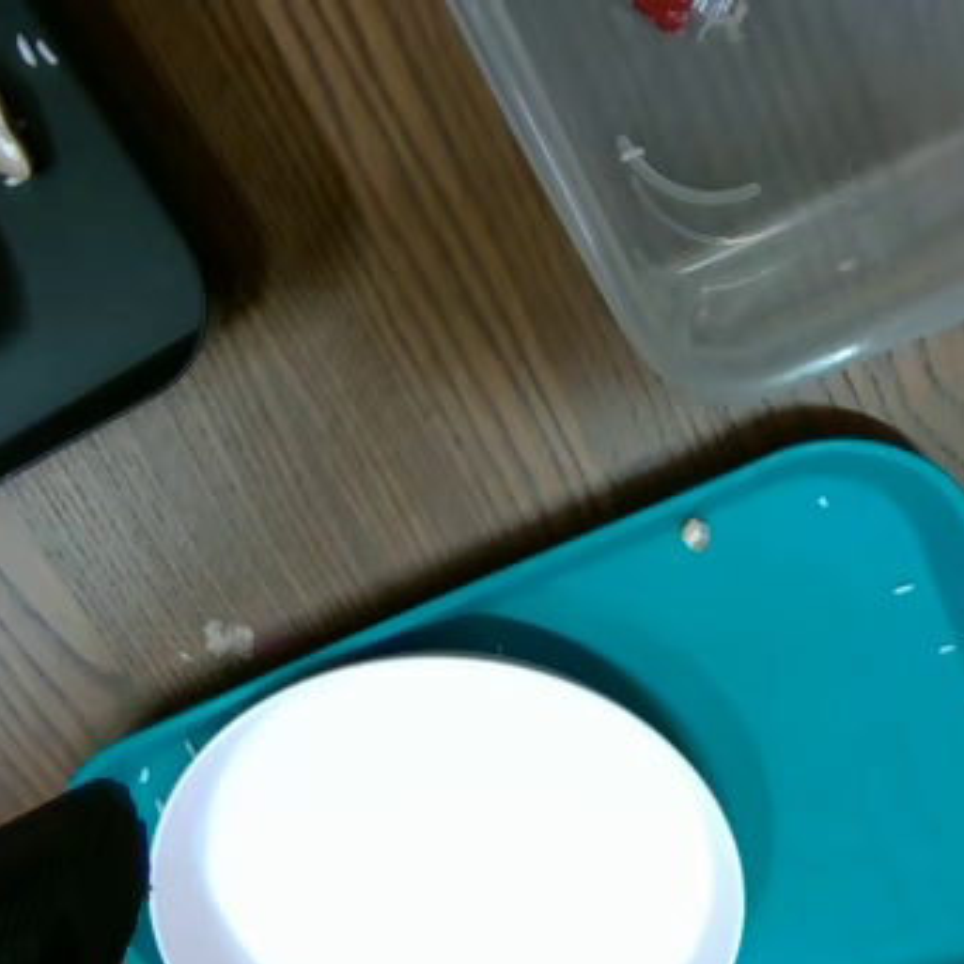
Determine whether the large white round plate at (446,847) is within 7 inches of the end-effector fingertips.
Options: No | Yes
No
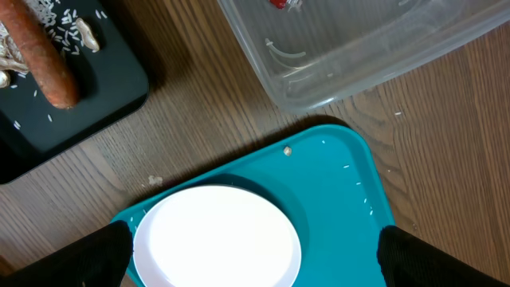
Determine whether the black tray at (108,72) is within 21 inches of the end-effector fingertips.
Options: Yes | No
Yes
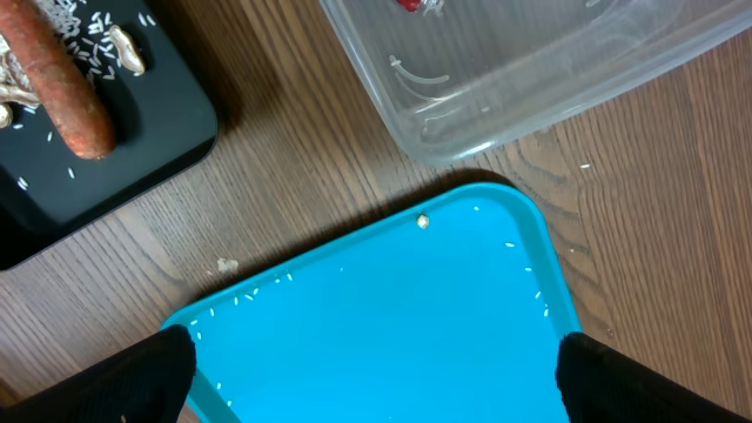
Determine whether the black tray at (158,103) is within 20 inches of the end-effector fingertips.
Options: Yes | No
Yes
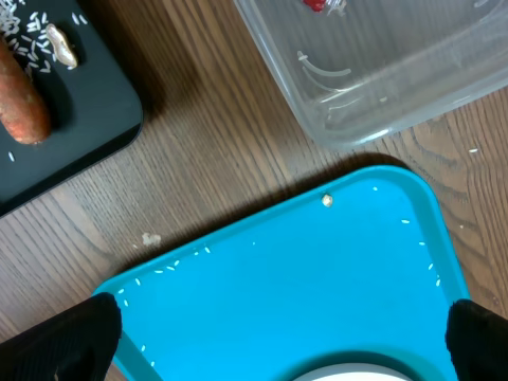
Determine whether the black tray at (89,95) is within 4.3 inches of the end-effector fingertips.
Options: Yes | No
No
